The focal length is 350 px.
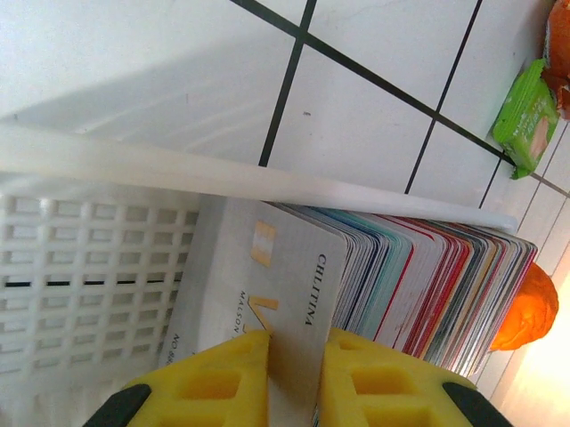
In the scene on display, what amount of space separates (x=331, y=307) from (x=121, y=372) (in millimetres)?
94

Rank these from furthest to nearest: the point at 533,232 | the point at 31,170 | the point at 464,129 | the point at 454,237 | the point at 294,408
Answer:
the point at 533,232 → the point at 464,129 → the point at 454,237 → the point at 294,408 → the point at 31,170

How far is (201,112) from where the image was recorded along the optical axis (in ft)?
0.371

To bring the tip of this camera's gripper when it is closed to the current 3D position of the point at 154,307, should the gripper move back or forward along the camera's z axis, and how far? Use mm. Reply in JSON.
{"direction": "forward", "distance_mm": 32}

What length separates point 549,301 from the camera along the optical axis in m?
0.237

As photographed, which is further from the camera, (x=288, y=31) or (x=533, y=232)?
(x=533, y=232)

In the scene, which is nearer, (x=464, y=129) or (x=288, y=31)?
(x=288, y=31)

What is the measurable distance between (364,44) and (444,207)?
75 millimetres

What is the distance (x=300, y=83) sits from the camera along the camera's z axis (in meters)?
0.131

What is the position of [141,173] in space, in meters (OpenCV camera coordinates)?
(-0.028, -0.009, 0.069)

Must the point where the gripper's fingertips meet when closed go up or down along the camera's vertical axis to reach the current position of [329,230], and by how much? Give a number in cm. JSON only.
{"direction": "up", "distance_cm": 3.1}

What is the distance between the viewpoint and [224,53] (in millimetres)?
111

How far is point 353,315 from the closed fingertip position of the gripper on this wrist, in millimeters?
18

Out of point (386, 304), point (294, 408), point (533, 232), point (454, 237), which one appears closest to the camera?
point (294, 408)

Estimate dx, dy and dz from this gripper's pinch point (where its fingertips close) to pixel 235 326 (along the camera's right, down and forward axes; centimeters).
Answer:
(-1.6, -0.4, 0.4)

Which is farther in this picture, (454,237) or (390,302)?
(454,237)

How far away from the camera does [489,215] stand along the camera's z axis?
0.178 meters

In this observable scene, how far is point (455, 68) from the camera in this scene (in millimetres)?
184

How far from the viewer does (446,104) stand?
0.190m

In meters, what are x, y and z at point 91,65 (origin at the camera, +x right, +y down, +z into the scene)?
(-0.051, -0.040, 0.091)

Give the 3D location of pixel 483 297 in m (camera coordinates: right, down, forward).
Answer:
(0.091, 0.037, 0.161)

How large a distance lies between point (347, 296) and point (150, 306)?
2.87 inches

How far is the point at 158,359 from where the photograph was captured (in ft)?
0.441

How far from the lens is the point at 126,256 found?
0.112 meters

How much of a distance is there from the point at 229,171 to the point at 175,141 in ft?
0.131

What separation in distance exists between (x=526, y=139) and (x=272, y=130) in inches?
7.56

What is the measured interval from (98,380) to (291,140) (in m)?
0.111
